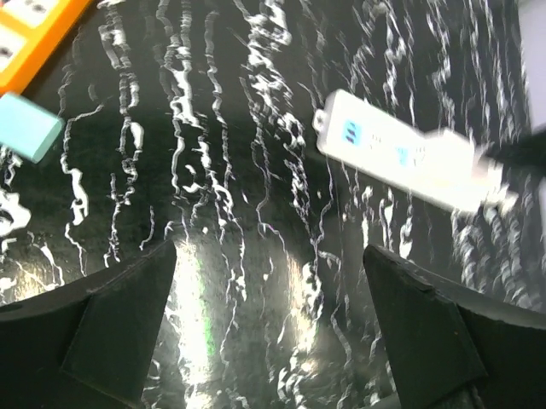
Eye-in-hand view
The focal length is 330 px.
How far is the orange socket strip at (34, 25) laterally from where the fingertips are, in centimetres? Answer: 20.3 centimetres to the left
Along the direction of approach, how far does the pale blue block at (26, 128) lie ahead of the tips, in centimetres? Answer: approximately 14.6 centimetres
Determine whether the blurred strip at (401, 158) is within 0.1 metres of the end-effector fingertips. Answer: nope
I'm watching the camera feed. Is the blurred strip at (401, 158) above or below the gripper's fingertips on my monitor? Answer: above
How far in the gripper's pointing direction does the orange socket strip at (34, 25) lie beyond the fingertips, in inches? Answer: approximately 8.5 inches
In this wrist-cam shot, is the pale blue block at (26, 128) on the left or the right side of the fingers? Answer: left
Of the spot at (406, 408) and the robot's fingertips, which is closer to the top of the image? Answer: the robot's fingertips
